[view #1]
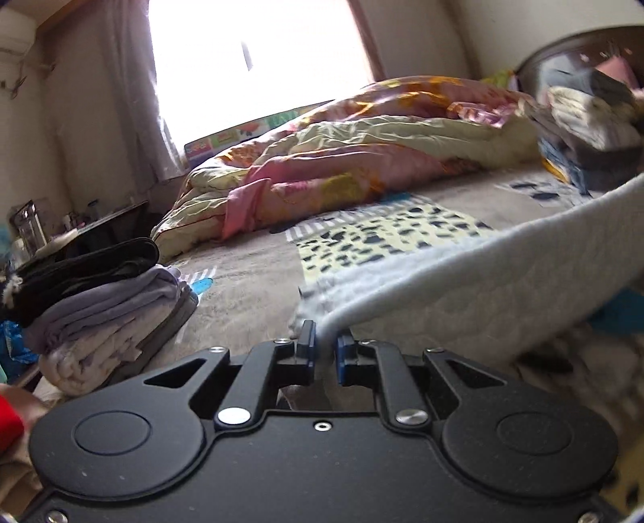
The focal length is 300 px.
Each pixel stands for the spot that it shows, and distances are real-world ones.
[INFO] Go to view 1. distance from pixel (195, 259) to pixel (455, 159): 74.2 cm
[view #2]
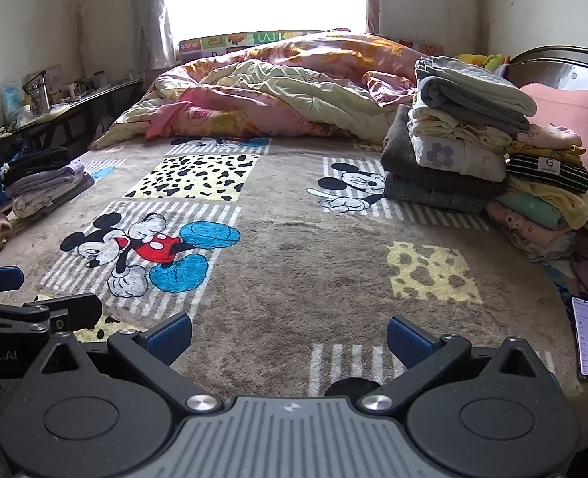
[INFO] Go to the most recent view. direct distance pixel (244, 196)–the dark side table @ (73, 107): 140.6 cm
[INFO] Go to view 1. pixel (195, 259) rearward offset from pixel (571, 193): 25.8 cm
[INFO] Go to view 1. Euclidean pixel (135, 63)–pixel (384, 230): 175.6 cm
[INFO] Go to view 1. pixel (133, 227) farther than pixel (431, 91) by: 69.3 cm
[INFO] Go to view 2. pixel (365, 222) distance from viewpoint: 53.5 cm
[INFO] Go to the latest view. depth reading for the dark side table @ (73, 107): 119.2 cm
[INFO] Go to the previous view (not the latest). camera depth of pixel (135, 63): 119.5 cm
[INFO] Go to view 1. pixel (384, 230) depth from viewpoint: 51.9 cm
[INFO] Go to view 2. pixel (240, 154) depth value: 81.5 cm
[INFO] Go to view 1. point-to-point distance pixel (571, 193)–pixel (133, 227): 207.0 cm
